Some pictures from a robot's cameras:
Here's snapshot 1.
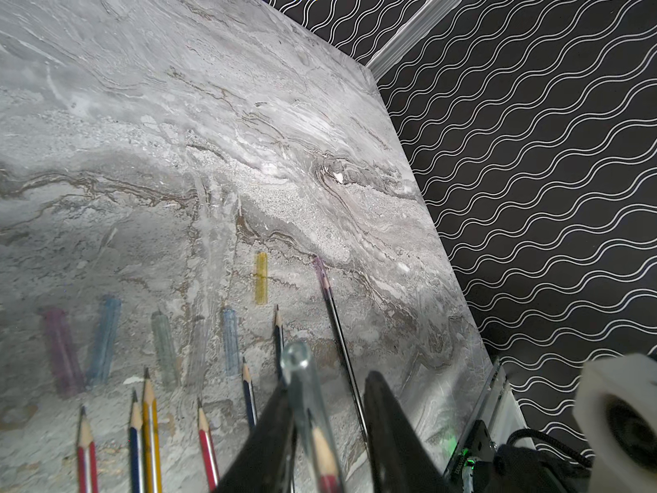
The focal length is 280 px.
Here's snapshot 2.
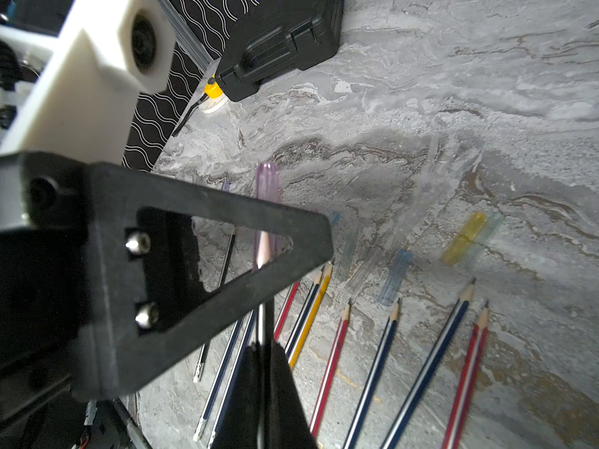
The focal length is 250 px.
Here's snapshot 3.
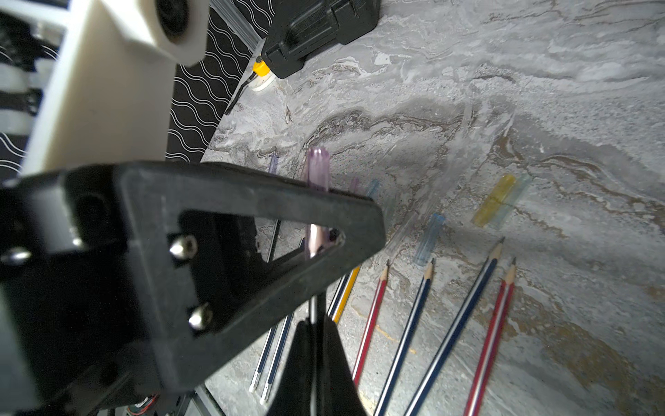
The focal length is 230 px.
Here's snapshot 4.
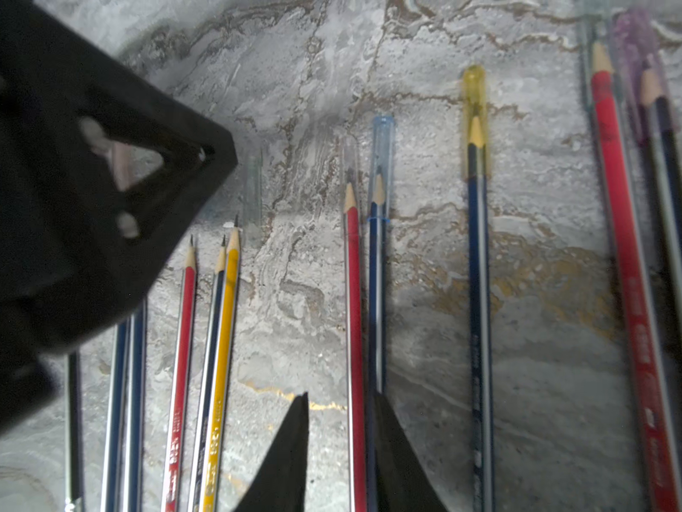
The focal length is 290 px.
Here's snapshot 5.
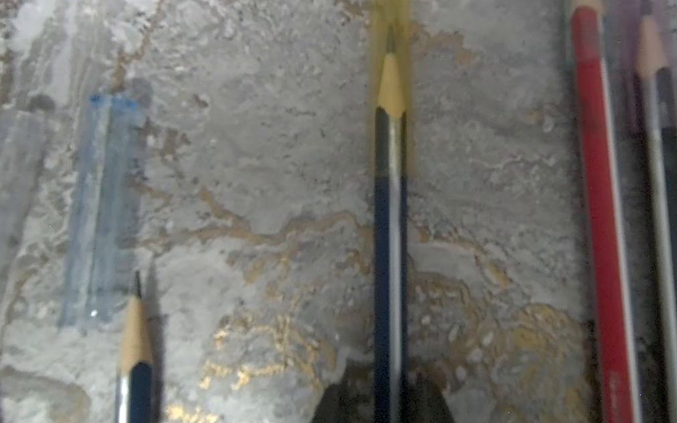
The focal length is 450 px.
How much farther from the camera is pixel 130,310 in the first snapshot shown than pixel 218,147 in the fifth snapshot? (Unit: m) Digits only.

0.082

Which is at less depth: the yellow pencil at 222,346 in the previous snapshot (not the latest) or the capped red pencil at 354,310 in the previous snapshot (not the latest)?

capped red pencil

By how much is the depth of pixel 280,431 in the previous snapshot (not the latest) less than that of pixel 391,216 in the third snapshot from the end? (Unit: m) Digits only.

0.170

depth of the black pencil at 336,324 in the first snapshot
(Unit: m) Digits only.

0.304

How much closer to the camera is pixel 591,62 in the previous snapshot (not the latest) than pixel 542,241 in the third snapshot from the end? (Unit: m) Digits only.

0.064

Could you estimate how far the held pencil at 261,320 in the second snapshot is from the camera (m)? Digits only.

0.093

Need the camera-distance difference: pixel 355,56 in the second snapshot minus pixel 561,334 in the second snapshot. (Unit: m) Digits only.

0.217

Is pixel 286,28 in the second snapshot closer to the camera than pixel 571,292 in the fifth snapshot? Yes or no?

No

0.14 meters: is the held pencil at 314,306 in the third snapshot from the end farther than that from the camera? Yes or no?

No

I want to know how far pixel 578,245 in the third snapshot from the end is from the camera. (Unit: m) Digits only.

0.160

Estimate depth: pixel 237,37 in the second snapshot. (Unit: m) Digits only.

0.497

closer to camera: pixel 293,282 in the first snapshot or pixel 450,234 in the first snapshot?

pixel 293,282 in the first snapshot

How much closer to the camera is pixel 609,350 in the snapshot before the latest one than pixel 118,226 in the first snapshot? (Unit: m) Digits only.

0.101

